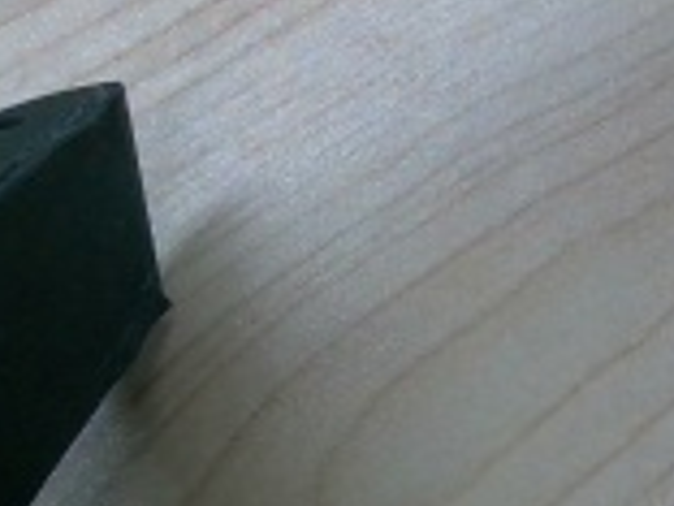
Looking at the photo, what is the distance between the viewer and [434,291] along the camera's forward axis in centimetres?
9.9

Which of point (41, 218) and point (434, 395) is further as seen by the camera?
point (434, 395)

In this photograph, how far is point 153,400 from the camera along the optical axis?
10.2 centimetres

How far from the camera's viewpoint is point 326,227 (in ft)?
0.34

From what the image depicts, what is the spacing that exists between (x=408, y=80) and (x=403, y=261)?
2.1cm

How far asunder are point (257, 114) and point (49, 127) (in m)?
0.03

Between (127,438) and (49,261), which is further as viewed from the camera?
(127,438)

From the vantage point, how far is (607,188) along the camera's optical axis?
9.8 centimetres

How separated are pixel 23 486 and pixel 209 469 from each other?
0.084 feet

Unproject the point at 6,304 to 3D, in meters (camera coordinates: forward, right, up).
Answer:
(0.073, -0.022, -0.003)

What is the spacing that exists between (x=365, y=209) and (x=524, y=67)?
24mm

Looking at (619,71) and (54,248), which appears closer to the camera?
(54,248)

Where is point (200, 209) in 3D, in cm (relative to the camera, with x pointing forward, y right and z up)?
(10.6, -1.4, 0.5)

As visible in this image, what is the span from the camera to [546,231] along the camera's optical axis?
0.10 meters

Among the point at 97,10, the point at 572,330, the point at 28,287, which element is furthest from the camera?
the point at 97,10

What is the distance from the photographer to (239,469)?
0.322ft

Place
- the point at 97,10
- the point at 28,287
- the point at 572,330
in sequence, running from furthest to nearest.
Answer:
the point at 97,10
the point at 572,330
the point at 28,287

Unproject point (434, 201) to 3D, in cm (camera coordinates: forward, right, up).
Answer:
(10.1, 1.1, 0.6)

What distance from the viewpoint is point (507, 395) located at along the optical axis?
0.09 meters

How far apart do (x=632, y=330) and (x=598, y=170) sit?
18mm

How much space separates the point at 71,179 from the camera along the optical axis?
0.259ft

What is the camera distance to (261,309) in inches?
4.01

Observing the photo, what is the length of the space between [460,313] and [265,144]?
0.094 feet
